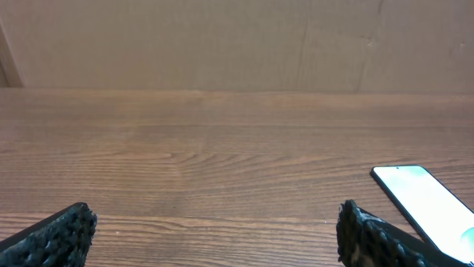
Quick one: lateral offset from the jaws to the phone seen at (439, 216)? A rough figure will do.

Right 0.25 meters

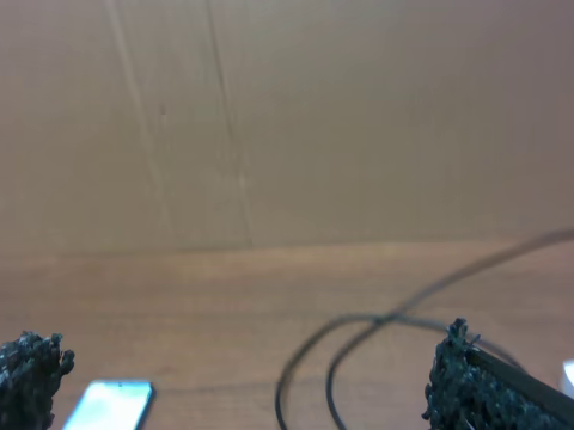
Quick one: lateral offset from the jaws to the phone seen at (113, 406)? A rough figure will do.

Left 0.14 meters

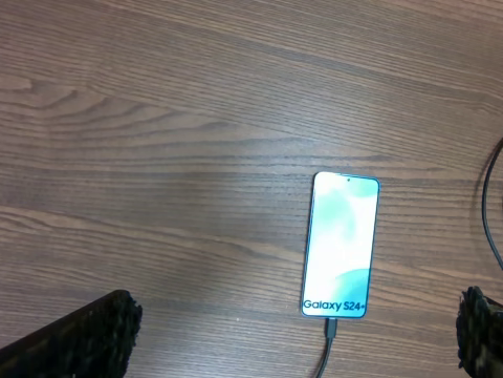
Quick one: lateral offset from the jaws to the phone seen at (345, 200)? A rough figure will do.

Right 0.05 meters

